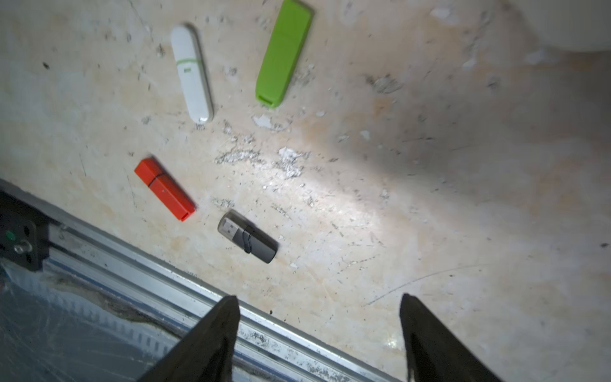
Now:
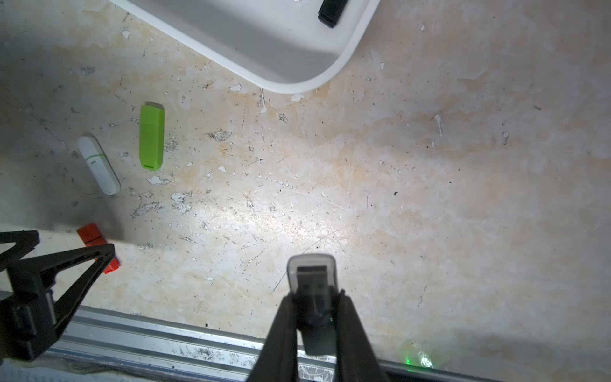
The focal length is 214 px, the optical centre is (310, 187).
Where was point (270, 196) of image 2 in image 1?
[418, 192]
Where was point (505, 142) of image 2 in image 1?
out of view
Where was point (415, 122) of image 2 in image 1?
out of view
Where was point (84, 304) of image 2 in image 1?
[132, 243]
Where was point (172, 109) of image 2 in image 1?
[326, 19]
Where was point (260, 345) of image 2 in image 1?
[327, 352]
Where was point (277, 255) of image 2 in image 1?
[392, 268]
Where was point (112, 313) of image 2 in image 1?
[162, 263]
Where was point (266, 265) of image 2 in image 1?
[372, 274]
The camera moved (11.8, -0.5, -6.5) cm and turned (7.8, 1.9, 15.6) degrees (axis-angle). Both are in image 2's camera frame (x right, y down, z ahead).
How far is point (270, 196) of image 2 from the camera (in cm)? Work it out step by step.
In image 1: (418, 192)
Lens distortion: small
Without the rotation = (418, 192) rotated by (-7.8, -1.9, -15.6) degrees = (411, 193)
Disparity in x = 411 - 270 = 141 px
Pixels from centre = 411 - 310 = 101 px
Depth = (focal length · move right - pixels from centre · move ahead) / disparity = (214 · 11.8 - 101 · (-6.5)) / 141 = (2525.2 - (-656.5)) / 141 = 3181.7 / 141 = 22.6 cm
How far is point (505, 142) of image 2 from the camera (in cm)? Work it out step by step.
In image 1: out of view, so can't triangulate
Depth by eye ≈ 20.2 cm
